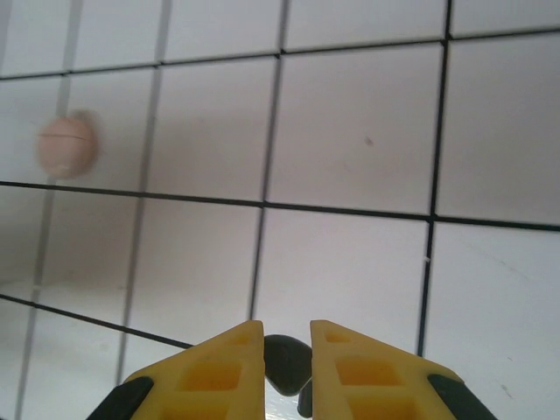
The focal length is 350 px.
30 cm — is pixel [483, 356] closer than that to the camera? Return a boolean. true
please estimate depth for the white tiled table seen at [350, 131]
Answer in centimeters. about 20.6 cm
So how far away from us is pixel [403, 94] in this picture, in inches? about 7.7 in
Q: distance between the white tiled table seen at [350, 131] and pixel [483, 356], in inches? about 5.5 in
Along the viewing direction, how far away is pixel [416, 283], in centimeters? about 18.6 cm
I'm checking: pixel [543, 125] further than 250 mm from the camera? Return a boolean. false
